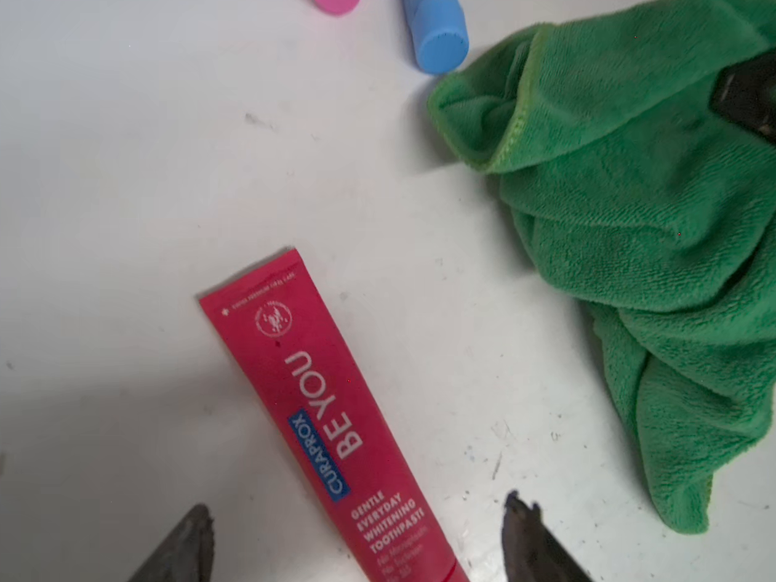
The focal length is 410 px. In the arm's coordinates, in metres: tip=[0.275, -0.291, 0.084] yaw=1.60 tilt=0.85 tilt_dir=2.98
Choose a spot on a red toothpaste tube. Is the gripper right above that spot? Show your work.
Red toothpaste tube: pixel (327, 435)
Going straight down, the gripper lands at: (320, 495)
Gap right in the picture ≈ 0.002 m
Gap up in the picture ≈ 0.019 m
Picture right, in the arm's axes = (cos(yaw), sin(yaw)) = (cos(1.60), sin(1.60)) = (-0.029, 1.000)
Picture up, in the arm's axes = (-sin(yaw), cos(yaw)) = (-1.000, -0.029)
Move = gap right × picture right + gap up × picture up = 0.002 × (-0.029, 1.000) + 0.019 × (-1.000, -0.029) = (-0.019, 0.001) m
New position = tip + move = (0.275, -0.291) + (-0.019, 0.001) = (0.256, -0.290) m
Distance to move = √((-0.019)² + 0.001²) = 0.019 m
Lined up (within 0.02 m)? 0.019 < 0.02, so yes
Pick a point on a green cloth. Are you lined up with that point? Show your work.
Green cloth: pixel (660, 243)
Going straight down, the gripper lands at: (320, 495)
Gap right in the picture ≈ 0.114 m
Gap up in the picture ≈ 0.080 m
Picture right, in the arm's axes = (cos(yaw), sin(yaw)) = (cos(1.60), sin(1.60)) = (-0.029, 1.000)
Picture up, in the arm's axes = (-sin(yaw), cos(yaw)) = (-1.000, -0.029)
Move = gap right × picture right + gap up × picture up = 0.114 × (-0.029, 1.000) + 0.080 × (-1.000, -0.029) = (-0.083, 0.112) m
New position = tip + move = (0.275, -0.291) + (-0.083, 0.112) = (0.192, -0.179) m
Distance to move = √((-0.083)² + 0.112²) = 0.139 m
Lined up (within 0.02 m)? 0.139 ≥ 0.02, so no
